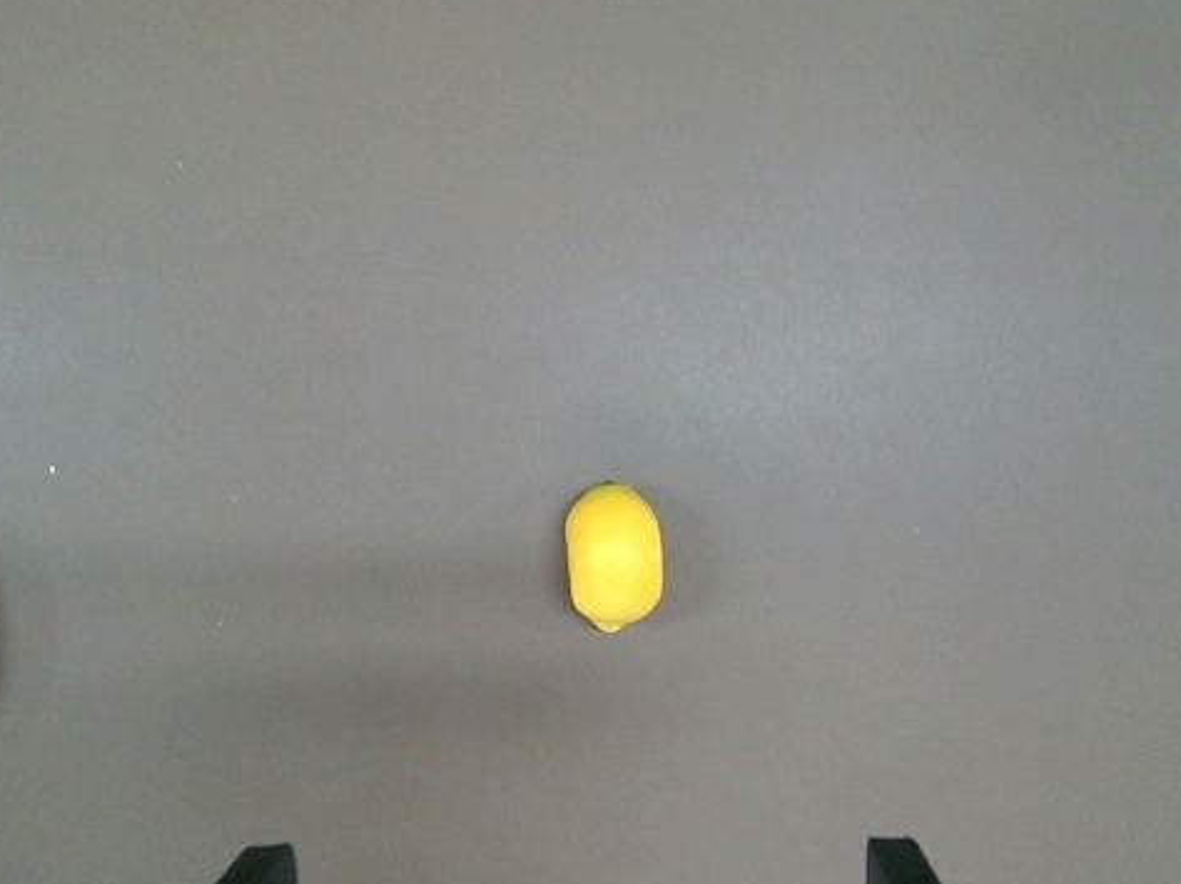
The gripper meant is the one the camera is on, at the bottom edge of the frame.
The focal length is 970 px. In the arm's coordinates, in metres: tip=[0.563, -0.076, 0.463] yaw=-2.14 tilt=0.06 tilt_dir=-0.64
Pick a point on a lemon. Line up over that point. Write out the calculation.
Lemon: at (616, 534)
Spot straight below the gripper: (619, 568)
Gap right in the image ≈ -0.001 m
Gap up in the image ≈ 0.021 m
Image right, in the arm's axes = (cos(yaw), sin(yaw)) = (cos(-2.14), sin(-2.14)) = (-0.539, -0.842)
Image up, in the arm's axes = (-sin(yaw), cos(yaw)) = (0.842, -0.539)
Move = gap right * image right + gap up * image up = -0.001 * (-0.539, -0.842) + 0.021 * (0.842, -0.539) = (0.018, -0.010) m
Goal = tip + move = (0.563, -0.076) + (0.018, -0.010) = (0.581, -0.086) m
Length of the move = sqrt(0.018^2 + (-0.010)^2) = 0.021 m
Already lined up (within 0.02 m)? 0.021 >= 0.02, so no
